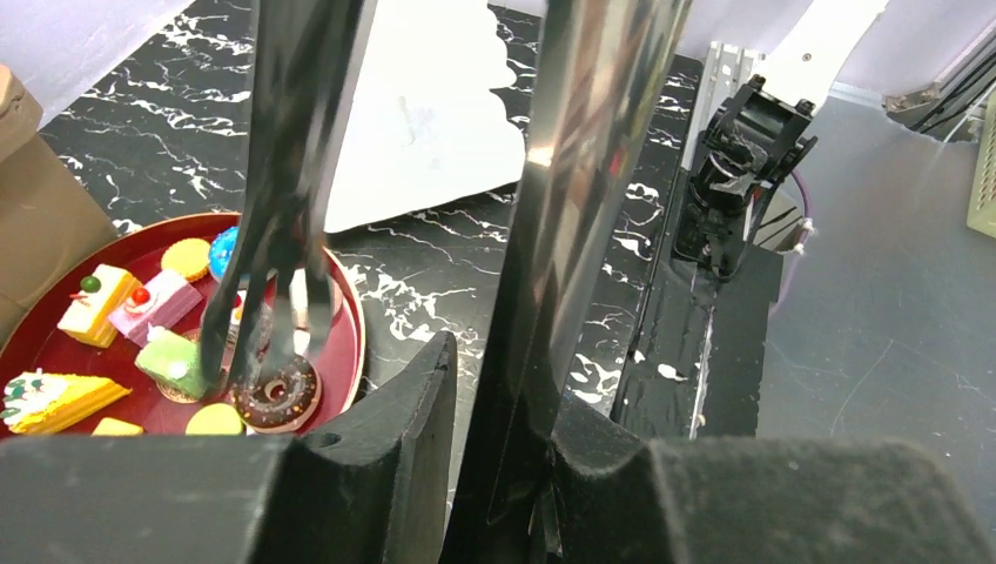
Operator: Please say whether the yellow cake located at <85, 323> lies to the right of the robot's hand. True or false?
Robot: False.
Operator: How far are the fingers' ends from the chocolate doughnut located at <275, 402>, in centimetres?
Robot: 31.6
Operator: Along the gripper's pointing direction, would the yellow cake located at <85, 323> lie beyond a 30 cm advance? True or false?
Robot: False.
